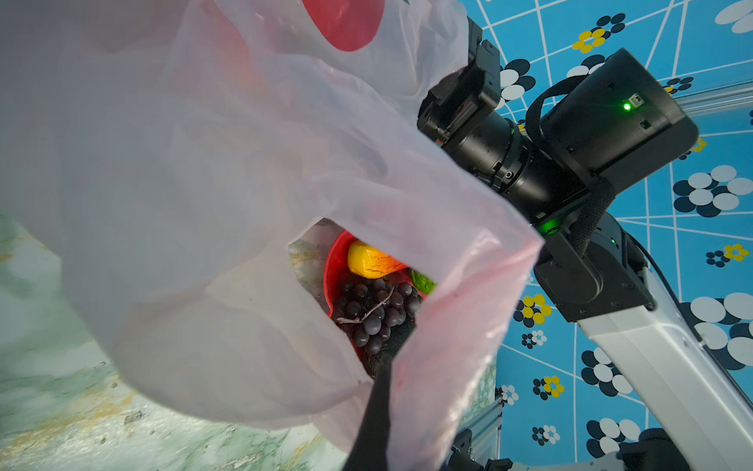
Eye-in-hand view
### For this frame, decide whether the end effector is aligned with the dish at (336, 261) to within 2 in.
no

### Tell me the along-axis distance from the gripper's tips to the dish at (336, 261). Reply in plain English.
The along-axis distance from the fingertips to the dish at (336, 261) works out to 17.4 cm.

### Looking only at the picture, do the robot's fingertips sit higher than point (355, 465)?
Yes.

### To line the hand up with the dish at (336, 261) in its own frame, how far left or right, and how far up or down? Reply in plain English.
Aligning the claw with the dish at (336, 261) in the gripper frame takes 5.6 cm left and 7.7 cm down.

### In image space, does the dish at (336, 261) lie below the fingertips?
No.

